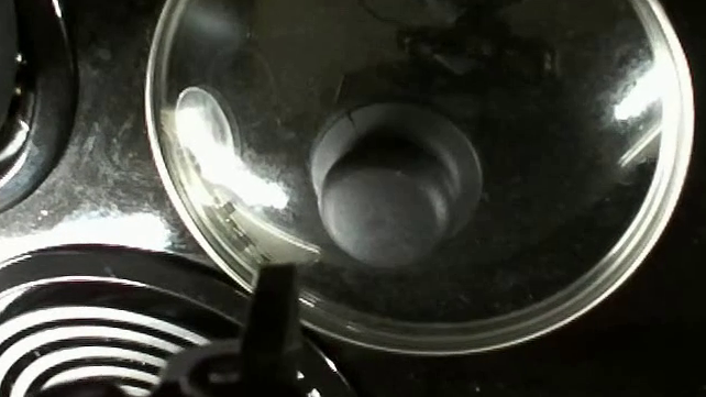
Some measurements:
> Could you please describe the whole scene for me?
The photo looks down on a dark stovetop with a large, round, see-through lid that has a grey knob at its centre. A coil burner is visible at the lower left, and part of another round dark item shows at the left edge. Bright reflections shine on the lid and the stovetop.
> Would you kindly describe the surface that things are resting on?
They appear to be on a dark, shiny stovetop with coil burners.
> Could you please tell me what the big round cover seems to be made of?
It seems to be made of clear glass, with a dark grey knob in the middle.
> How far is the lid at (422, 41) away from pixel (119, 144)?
around 13.4 centimeters
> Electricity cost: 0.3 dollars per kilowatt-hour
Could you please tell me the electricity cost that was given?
0.3 dollars per kilowatt-hour
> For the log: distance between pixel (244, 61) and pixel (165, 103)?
around 3.8 centimeters
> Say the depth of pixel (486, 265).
around 33.6 centimeters
